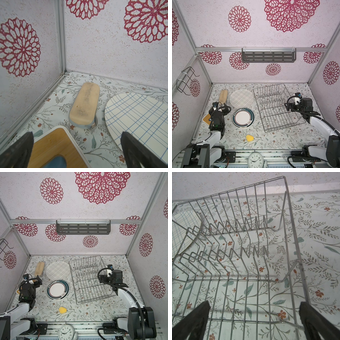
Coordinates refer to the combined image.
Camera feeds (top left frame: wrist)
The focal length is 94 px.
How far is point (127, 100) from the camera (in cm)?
36.0
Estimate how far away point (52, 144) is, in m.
0.18
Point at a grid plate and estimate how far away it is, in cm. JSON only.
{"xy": [154, 123], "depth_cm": 28.3}
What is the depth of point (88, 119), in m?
0.25
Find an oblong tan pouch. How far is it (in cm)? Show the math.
Position in the image: (85, 107)
Edges: (72, 104), (97, 106)
Size in the image = √((97 - 72)² + (106 - 104)²) = 25 px
Physical size ≈ 7.5 cm
Depth = focal length × physical size / size in the image = 94 × 7.5 / 25 = 28.2 cm
